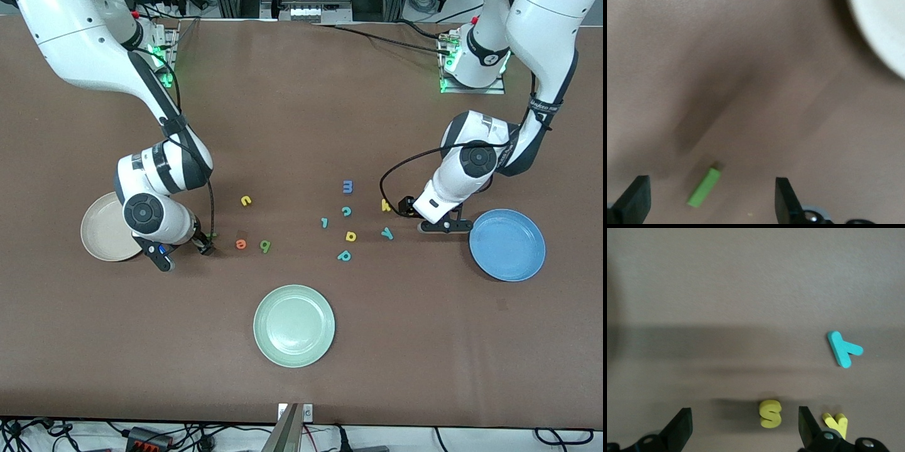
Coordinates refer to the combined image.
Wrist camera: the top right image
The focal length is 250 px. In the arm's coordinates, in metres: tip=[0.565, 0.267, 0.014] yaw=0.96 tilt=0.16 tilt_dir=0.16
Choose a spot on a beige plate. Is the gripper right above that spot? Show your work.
Beige plate: pixel (895, 10)
Spot straight below the gripper: (713, 170)
Error right in the image ≈ 0.126 m
Error up in the image ≈ 0.110 m
Image right, in the arm's axes = (cos(yaw), sin(yaw)) = (cos(0.96), sin(0.96)) = (0.574, 0.819)
Image up, in the arm's axes = (-sin(yaw), cos(yaw)) = (-0.819, 0.574)
Move = error right × image right + error up × image up = 0.126 × (0.574, 0.819) + 0.110 × (-0.819, 0.574) = (-0.018, 0.166) m
New position = tip + move = (0.565, 0.267) + (-0.018, 0.166) = (0.547, 0.433) m
Length of the move = √((-0.018)² + 0.166²) = 0.167 m
Lined up (within 0.02 m)? 0.167 ≥ 0.02, so no
